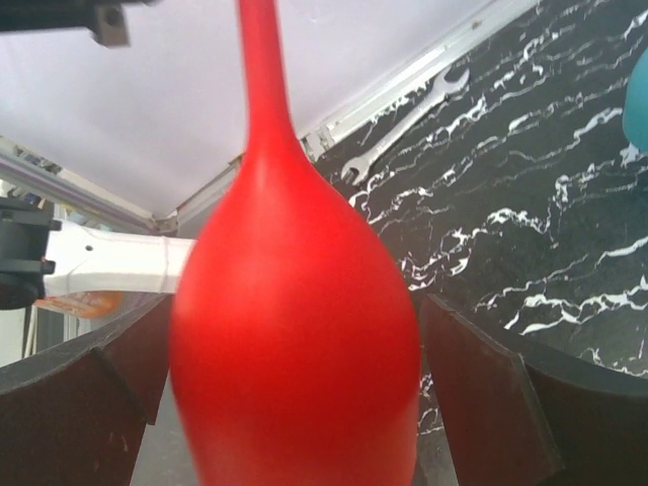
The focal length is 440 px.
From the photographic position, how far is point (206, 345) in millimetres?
110

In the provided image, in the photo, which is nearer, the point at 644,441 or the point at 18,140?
the point at 644,441

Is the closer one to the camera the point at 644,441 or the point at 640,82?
the point at 644,441

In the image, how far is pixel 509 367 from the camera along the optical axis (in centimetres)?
8.6

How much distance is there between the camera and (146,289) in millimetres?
445

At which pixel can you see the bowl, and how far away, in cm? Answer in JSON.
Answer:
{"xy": [295, 334], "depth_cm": 10.4}

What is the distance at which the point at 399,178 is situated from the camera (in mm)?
608

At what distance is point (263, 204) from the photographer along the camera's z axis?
103mm

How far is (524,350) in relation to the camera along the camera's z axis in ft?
0.294

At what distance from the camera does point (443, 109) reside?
24.13 inches

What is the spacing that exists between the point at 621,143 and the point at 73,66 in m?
0.671

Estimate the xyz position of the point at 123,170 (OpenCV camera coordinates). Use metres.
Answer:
(-0.342, -0.123, 0.730)

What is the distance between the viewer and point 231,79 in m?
0.660

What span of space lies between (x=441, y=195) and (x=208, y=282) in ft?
1.626

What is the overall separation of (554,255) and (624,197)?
0.089m

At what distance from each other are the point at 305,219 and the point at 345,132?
0.620m

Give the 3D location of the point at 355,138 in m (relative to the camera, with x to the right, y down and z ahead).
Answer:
(0.048, -0.160, 0.674)
